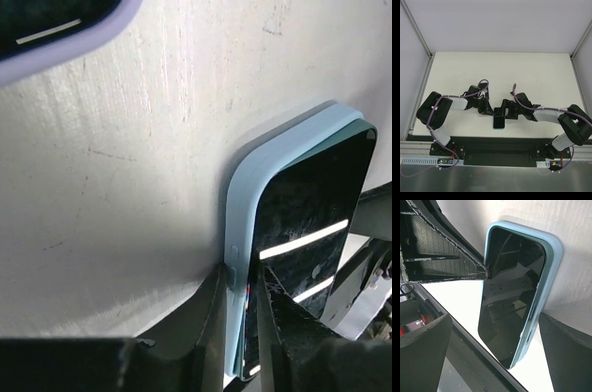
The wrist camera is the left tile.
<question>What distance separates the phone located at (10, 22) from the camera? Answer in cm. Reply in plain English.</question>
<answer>It's about 4.5 centimetres away.</answer>
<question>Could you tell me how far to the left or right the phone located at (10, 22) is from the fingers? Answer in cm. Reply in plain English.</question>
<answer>2.7 centimetres left, approximately.</answer>
